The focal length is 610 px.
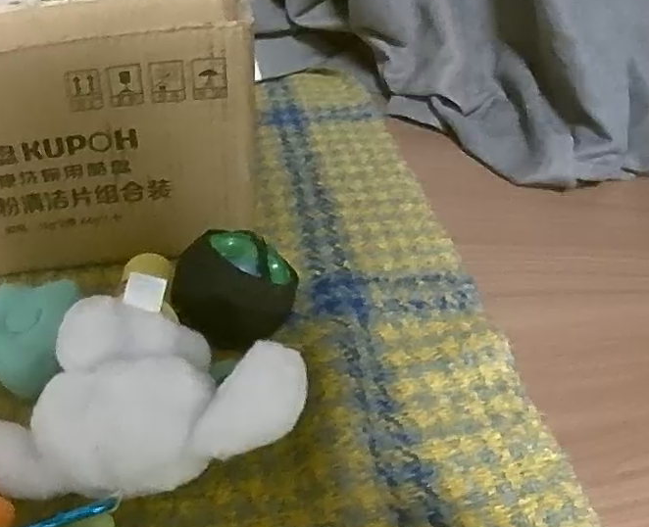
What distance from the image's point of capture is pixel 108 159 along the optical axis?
32.0cm

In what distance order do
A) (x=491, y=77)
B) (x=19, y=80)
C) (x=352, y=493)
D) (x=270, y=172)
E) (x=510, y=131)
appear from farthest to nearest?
(x=491, y=77) → (x=510, y=131) → (x=270, y=172) → (x=19, y=80) → (x=352, y=493)

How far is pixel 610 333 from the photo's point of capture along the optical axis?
36.2cm

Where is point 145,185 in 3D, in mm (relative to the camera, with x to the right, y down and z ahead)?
(-100, -48, 336)

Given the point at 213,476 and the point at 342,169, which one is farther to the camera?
the point at 342,169

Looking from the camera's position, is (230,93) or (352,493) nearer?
(352,493)

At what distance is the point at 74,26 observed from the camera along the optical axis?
396 millimetres

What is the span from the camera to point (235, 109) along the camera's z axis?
0.316 meters

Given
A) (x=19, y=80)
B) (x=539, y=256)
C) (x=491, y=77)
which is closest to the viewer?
(x=19, y=80)

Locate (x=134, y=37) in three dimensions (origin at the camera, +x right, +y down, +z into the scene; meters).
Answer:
(-0.090, -0.118, 0.280)

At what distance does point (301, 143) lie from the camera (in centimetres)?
51.7

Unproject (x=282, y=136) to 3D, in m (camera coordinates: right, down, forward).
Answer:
(-0.034, -0.113, 0.526)

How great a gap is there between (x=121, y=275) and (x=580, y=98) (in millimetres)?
394

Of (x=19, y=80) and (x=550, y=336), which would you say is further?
(x=550, y=336)

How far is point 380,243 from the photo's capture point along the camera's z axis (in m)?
0.400

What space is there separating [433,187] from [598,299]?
0.161m

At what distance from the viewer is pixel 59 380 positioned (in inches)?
9.05

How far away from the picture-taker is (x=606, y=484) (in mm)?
269

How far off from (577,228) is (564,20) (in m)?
0.177

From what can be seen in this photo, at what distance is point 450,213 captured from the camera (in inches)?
17.87

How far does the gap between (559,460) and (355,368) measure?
114 mm

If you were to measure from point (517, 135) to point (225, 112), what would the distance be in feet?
0.998

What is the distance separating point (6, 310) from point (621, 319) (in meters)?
0.381
